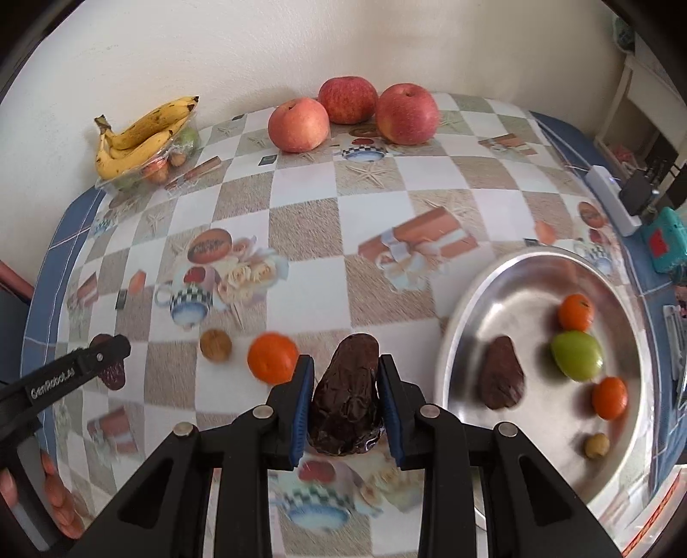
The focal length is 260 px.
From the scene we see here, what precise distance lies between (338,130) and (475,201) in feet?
0.661

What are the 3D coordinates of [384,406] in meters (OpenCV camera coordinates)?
(0.016, 0.042, 0.092)

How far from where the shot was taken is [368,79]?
0.317m

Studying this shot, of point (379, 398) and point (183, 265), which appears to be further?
point (183, 265)

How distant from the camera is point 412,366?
7.14 inches

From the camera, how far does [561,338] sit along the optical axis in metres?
0.154

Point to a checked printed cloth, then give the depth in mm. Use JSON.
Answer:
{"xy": [309, 241], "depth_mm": 227}

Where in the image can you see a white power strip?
(610, 198)

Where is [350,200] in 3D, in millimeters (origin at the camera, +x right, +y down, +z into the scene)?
(8, -89, 237)

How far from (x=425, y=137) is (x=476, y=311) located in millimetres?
212

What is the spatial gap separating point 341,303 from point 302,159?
0.611ft

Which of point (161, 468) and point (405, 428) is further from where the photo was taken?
point (405, 428)

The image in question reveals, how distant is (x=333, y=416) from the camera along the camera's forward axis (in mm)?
95

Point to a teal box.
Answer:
(666, 245)

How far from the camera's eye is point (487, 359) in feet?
0.542

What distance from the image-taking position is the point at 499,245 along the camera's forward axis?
0.208 metres

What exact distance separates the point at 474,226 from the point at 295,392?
21.1cm

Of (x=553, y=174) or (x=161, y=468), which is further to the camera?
(x=553, y=174)

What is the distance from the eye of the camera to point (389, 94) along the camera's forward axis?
0.231m

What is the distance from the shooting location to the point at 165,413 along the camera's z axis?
0.178 m
